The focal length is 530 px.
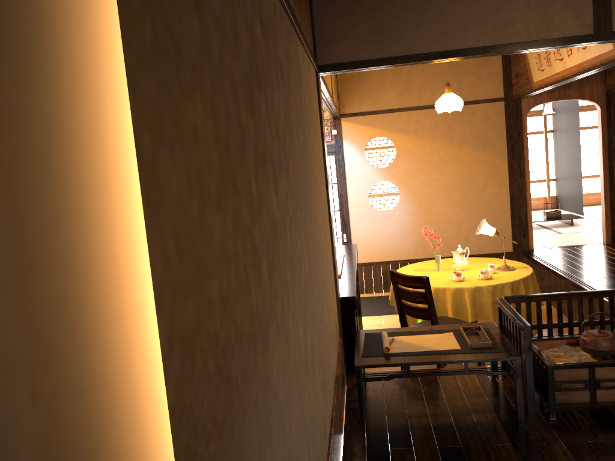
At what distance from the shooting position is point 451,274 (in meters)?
5.14

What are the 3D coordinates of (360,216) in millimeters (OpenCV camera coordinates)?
(729, 26, 7304)

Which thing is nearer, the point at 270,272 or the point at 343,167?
the point at 270,272

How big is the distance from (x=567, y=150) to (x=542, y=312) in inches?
217

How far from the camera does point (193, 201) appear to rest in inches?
27.8

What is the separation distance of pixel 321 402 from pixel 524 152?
19.4 ft

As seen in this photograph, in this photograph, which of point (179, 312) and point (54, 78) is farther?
point (179, 312)

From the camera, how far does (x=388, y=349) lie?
120 inches

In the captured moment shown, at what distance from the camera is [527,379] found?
9.22ft

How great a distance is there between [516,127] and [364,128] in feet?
6.47

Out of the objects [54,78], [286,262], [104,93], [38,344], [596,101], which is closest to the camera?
[38,344]

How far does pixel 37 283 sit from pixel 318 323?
176cm

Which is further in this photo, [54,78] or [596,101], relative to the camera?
[596,101]

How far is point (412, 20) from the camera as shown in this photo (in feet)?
10.7

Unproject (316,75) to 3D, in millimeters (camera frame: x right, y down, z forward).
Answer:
(53, -858, 3266)

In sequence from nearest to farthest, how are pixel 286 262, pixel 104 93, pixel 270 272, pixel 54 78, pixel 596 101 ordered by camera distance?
pixel 54 78
pixel 104 93
pixel 270 272
pixel 286 262
pixel 596 101

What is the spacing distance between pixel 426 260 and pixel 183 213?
271 inches

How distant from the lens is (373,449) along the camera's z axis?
2.66 metres

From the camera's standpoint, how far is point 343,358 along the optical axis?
3.44m

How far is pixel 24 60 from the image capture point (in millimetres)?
466

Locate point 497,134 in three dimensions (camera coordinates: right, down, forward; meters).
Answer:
(2.50, -1.07, 7.01)

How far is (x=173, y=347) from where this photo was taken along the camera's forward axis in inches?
23.3

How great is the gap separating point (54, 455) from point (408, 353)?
270cm
